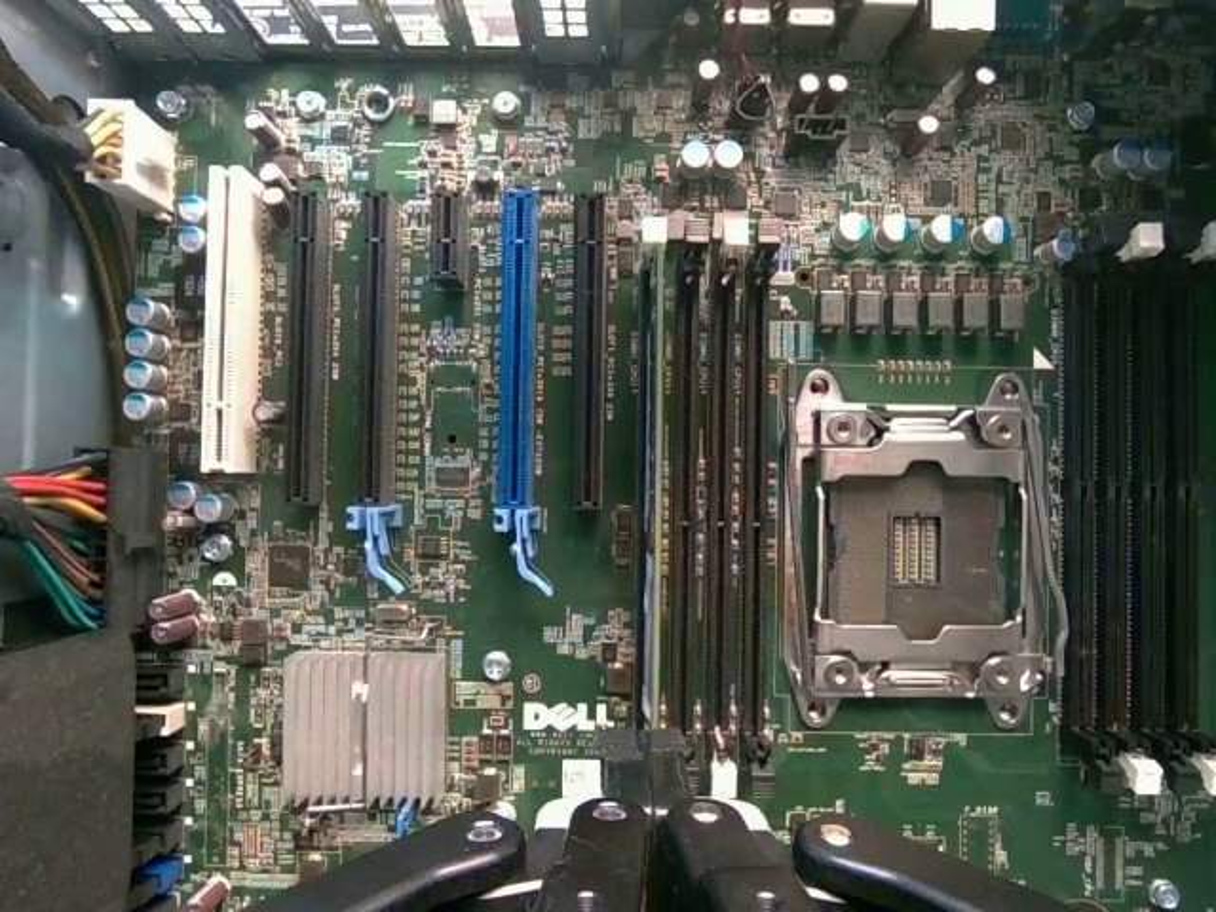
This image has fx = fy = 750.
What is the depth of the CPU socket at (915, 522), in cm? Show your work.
True span ≈ 8.4 cm
Edge pixels: (914, 697), (917, 406)
Apparent span = √((917 - 914)² + (697 - 406)²) = 291 px
Depth = focal length · true span / apparent span = 750 · 8.4 / 291 = 21.6 cm
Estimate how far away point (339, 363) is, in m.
0.221
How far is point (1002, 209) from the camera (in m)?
0.221
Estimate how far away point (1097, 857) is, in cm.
21.7
